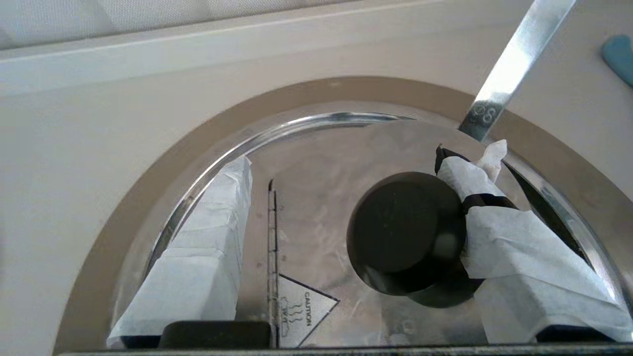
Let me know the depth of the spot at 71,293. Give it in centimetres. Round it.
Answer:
17 cm.
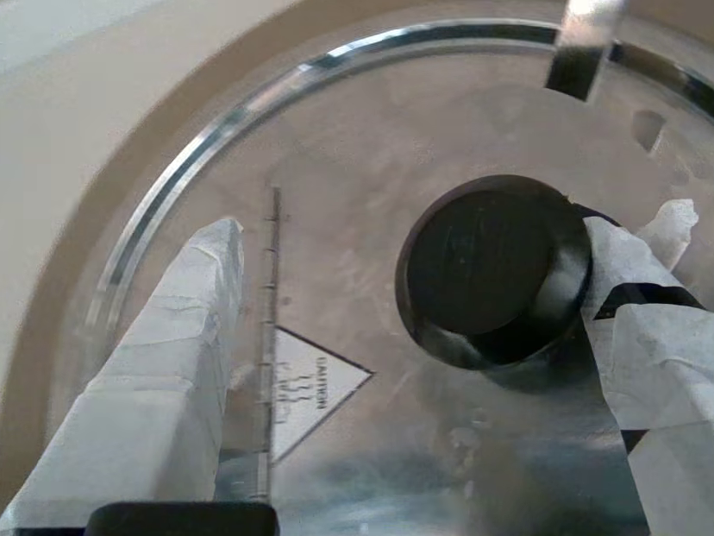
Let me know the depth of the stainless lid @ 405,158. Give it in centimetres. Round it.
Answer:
19 cm.
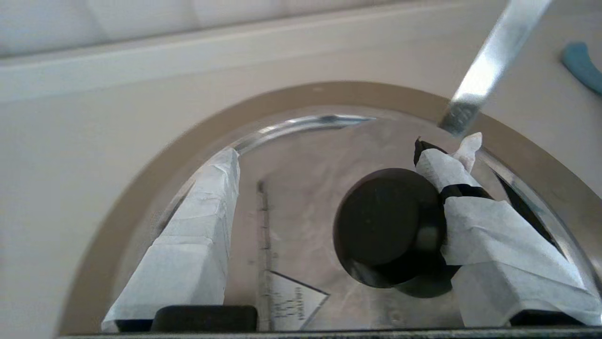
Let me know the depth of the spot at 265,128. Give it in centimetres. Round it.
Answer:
20 cm.
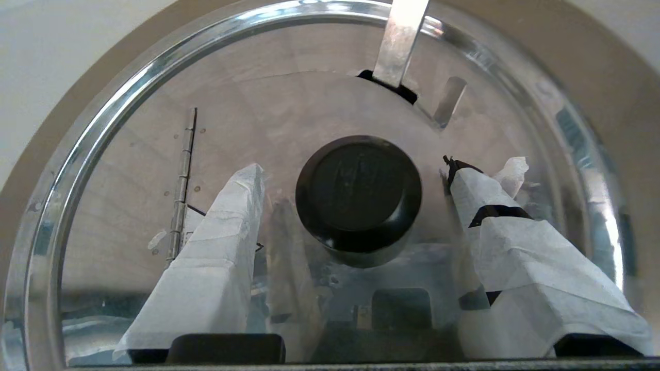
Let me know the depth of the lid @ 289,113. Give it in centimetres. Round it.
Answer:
12 cm.
